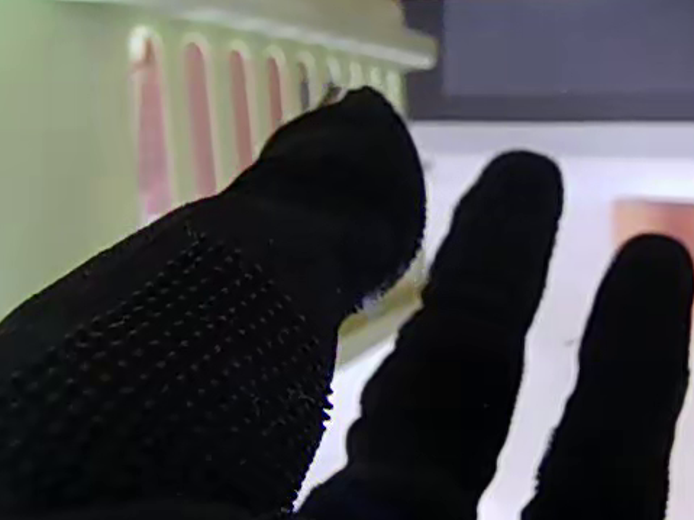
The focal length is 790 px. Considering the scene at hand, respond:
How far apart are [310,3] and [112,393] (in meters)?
0.25

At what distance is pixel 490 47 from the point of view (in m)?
0.57

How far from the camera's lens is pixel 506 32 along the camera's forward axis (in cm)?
56.2

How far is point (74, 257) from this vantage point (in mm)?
228

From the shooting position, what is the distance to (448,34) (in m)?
0.59

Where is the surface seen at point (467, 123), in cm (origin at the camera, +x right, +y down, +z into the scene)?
(9.2, -10.3, 59.4)

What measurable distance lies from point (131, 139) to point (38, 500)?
0.19 meters

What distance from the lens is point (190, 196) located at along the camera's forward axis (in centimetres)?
26.4

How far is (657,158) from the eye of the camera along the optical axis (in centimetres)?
52.1

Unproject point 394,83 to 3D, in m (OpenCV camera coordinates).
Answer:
(0.024, -0.087, 0.392)

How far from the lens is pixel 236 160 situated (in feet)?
0.94

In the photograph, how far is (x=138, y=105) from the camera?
0.799ft

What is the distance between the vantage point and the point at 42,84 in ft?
0.74

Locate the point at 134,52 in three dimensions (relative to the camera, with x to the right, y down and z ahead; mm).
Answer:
(-58, -59, 240)
